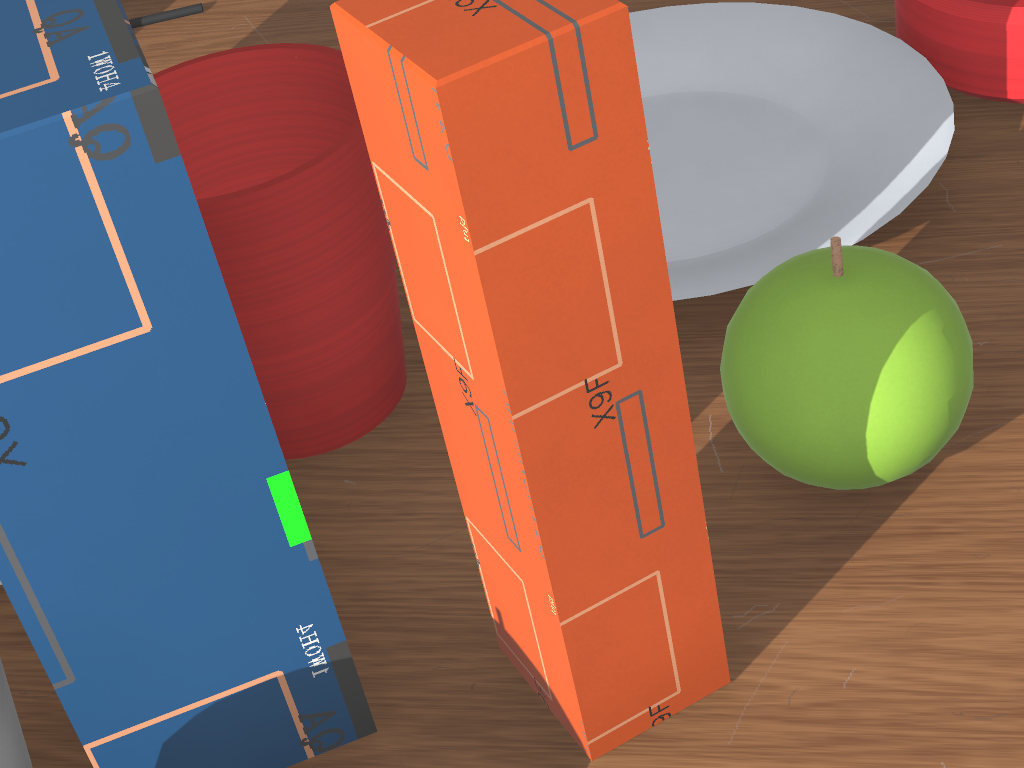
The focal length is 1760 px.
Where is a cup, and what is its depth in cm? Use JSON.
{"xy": [295, 234], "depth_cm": 44.6}
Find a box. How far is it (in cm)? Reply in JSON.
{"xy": [548, 340], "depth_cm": 32.7}
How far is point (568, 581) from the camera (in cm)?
36.1
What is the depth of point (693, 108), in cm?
60.5
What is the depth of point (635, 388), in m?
0.344
